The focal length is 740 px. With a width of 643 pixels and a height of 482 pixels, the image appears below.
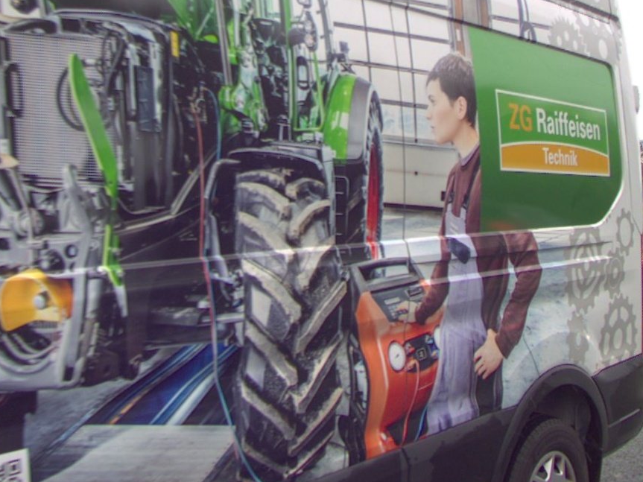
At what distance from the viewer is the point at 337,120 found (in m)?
2.01

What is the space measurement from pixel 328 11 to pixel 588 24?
64.7 inches

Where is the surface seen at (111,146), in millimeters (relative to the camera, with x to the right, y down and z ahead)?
(-421, -183, 1440)

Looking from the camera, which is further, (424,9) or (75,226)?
(424,9)

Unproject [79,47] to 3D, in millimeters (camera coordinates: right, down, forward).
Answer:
(-493, -380, 1451)

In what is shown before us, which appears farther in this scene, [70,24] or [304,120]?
[304,120]

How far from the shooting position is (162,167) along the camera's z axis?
1.54 m

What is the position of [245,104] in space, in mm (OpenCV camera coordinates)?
(-191, -328, 1826)

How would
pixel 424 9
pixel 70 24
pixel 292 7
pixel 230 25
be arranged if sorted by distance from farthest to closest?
pixel 424 9 > pixel 292 7 > pixel 230 25 > pixel 70 24

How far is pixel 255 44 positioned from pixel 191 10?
41cm

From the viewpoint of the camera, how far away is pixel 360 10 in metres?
2.09

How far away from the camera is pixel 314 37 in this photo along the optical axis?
6.68ft

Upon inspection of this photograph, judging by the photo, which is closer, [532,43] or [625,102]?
[532,43]

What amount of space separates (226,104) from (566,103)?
190cm

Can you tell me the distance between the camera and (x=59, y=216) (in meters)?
1.57

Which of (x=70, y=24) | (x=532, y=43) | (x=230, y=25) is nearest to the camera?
(x=70, y=24)

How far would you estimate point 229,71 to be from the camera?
1.73 meters

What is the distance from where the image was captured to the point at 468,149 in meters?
2.63

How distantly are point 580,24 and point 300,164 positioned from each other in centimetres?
201

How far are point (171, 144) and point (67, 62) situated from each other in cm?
28

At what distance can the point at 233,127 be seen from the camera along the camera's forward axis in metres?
1.79

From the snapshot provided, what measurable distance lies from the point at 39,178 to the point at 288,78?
0.65m

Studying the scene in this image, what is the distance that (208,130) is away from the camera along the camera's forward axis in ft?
5.42
